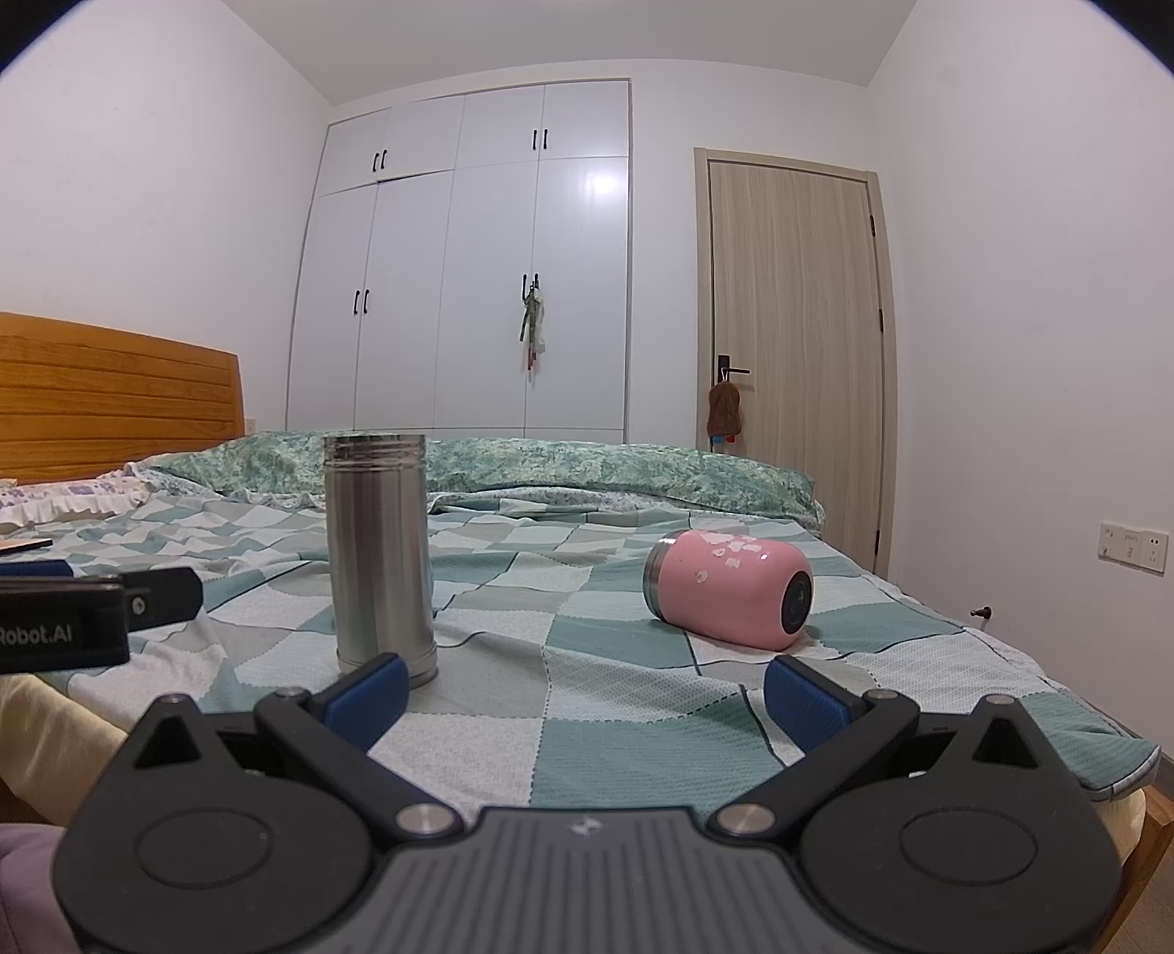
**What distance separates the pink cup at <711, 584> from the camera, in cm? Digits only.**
35.8

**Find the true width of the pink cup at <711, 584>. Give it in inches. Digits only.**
2.8

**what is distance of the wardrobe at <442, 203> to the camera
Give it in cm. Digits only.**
215.3

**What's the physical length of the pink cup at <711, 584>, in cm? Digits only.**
12.4

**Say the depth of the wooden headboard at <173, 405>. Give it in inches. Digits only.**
60.2

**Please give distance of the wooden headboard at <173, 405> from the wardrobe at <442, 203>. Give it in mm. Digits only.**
1489

